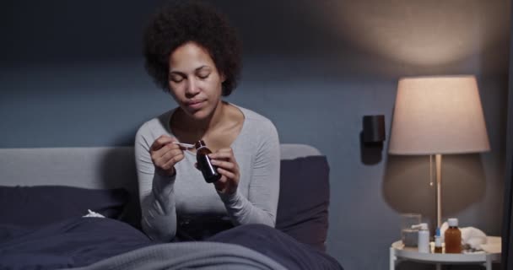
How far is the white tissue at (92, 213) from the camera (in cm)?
253.5
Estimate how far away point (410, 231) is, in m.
2.611
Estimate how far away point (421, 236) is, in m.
2.465
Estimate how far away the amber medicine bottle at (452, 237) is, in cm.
244.3
